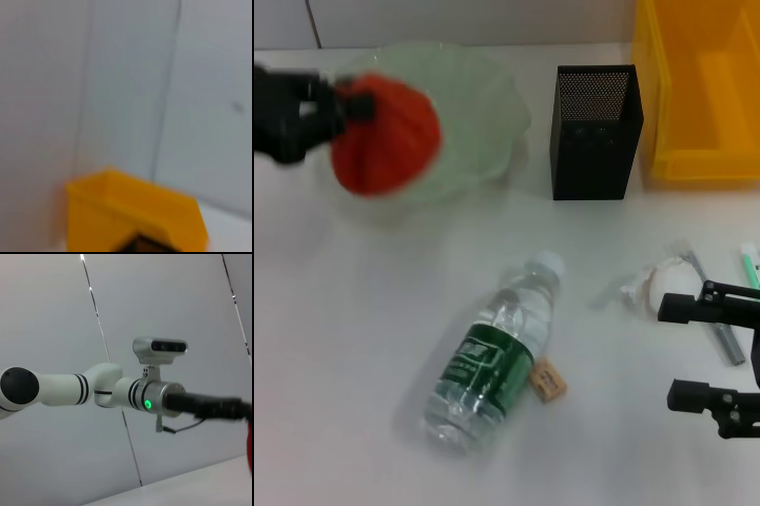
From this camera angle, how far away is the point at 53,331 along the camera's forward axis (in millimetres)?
898

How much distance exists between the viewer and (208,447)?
0.96 m

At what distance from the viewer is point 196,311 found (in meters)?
0.95

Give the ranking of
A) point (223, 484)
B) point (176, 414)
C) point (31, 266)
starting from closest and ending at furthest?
point (176, 414) < point (223, 484) < point (31, 266)

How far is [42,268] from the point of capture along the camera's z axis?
89.9 cm

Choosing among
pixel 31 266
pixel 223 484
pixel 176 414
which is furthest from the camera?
pixel 31 266

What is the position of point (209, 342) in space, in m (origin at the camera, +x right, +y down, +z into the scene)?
(0.246, -0.113, 0.955)

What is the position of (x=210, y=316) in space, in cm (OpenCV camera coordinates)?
(24.8, -18.7, 95.4)

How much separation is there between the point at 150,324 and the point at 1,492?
0.63m

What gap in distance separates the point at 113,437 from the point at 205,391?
0.31 m

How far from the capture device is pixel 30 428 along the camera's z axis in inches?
34.78

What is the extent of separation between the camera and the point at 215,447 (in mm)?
960

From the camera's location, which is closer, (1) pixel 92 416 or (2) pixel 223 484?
(2) pixel 223 484

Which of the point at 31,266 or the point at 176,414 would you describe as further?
the point at 31,266

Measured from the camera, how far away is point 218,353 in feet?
3.15

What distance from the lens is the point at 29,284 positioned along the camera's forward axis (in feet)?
2.92

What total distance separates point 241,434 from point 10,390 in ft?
2.40

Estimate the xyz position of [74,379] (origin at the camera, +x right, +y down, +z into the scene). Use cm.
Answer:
(-9.2, 0.0, 56.7)

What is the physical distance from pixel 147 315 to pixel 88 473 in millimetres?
488

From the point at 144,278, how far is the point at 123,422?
0.43m

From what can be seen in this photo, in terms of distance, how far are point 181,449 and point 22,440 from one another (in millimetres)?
456

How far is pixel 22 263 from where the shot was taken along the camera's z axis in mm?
891
